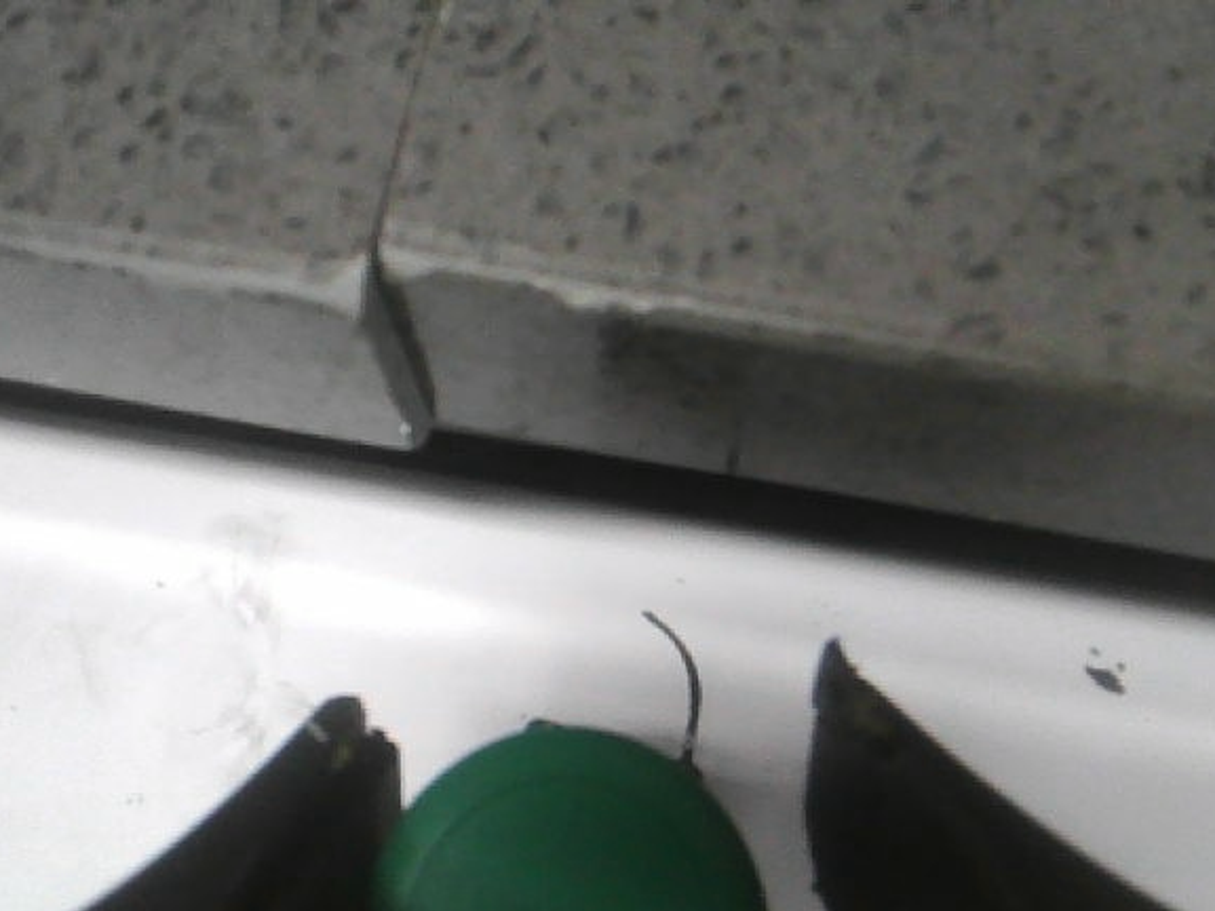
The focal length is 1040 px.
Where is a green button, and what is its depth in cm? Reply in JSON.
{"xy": [568, 874], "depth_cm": 9.5}
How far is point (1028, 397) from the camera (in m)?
0.099
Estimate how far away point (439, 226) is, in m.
0.098
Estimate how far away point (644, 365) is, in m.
0.107
